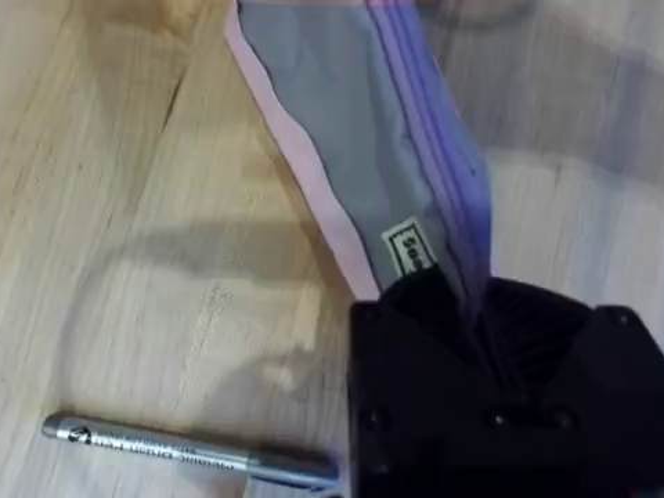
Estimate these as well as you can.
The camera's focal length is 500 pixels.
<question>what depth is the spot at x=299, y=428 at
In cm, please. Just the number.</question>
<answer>25.4</answer>
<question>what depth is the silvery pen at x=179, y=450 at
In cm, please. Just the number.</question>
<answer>24.3</answer>
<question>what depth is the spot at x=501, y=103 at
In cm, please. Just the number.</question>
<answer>28.2</answer>
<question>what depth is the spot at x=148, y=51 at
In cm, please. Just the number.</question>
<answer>27.1</answer>
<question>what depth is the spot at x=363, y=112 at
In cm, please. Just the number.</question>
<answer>19.5</answer>
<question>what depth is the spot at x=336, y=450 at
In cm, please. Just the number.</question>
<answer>25.4</answer>
